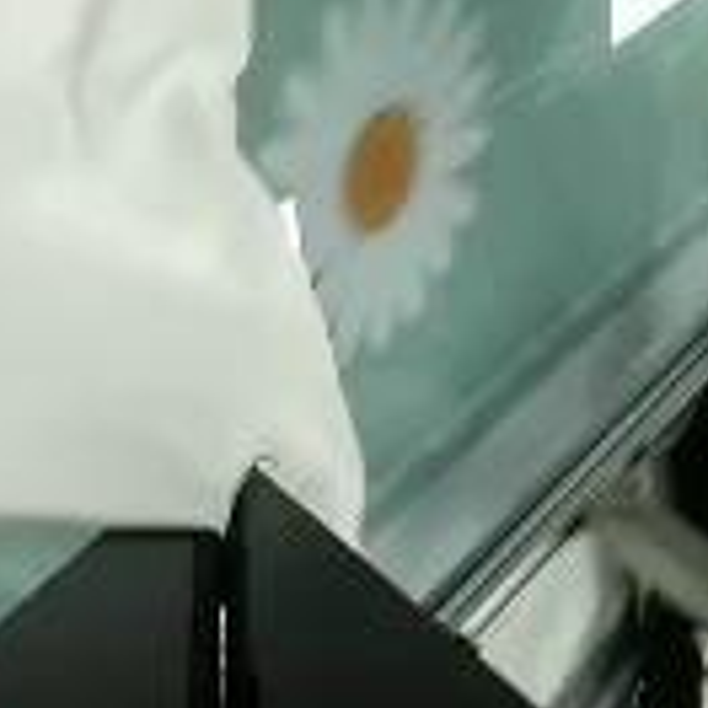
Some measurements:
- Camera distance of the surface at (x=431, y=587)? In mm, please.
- 522 millimetres
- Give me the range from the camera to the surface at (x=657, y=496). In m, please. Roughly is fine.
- 0.61 metres
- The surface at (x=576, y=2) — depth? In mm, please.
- 472 millimetres
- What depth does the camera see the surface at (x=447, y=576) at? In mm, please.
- 529 millimetres
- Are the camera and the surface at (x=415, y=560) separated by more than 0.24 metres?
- yes
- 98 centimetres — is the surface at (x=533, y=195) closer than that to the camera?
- yes
